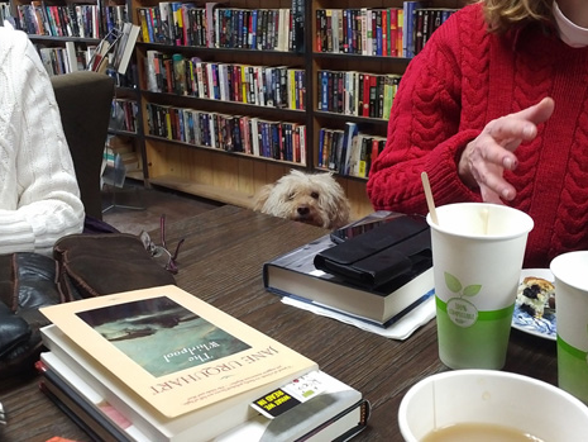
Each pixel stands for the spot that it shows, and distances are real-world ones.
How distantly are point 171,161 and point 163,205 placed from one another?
0.53m

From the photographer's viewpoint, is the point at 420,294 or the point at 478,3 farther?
the point at 478,3

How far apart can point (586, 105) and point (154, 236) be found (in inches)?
30.2

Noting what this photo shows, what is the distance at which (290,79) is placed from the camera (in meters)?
3.22

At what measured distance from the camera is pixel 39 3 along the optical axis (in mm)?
4485

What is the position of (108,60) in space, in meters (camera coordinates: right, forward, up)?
(-1.14, 3.64, 0.99)

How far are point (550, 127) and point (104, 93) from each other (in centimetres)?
163

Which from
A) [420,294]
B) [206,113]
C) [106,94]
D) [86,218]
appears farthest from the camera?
[206,113]

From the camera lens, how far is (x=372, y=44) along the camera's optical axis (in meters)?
2.85

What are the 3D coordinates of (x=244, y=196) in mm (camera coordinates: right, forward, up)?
(-321, 3844, 157)

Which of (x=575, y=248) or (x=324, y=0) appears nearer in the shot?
(x=575, y=248)

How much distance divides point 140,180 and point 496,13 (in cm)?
363

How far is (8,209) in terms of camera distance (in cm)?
106

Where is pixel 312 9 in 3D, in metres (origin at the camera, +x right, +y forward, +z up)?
(0.10, 3.00, 1.08)

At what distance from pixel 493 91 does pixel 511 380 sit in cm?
69

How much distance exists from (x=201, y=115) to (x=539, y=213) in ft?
9.95

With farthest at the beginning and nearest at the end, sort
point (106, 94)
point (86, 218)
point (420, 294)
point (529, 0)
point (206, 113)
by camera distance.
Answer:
point (206, 113) → point (106, 94) → point (86, 218) → point (529, 0) → point (420, 294)

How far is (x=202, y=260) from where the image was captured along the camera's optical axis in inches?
37.5

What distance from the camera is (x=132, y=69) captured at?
13.1 ft

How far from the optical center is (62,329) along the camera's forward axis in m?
0.59

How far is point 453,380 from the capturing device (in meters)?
0.47

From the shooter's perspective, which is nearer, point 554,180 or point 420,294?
point 420,294

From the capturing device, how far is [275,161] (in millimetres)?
3489
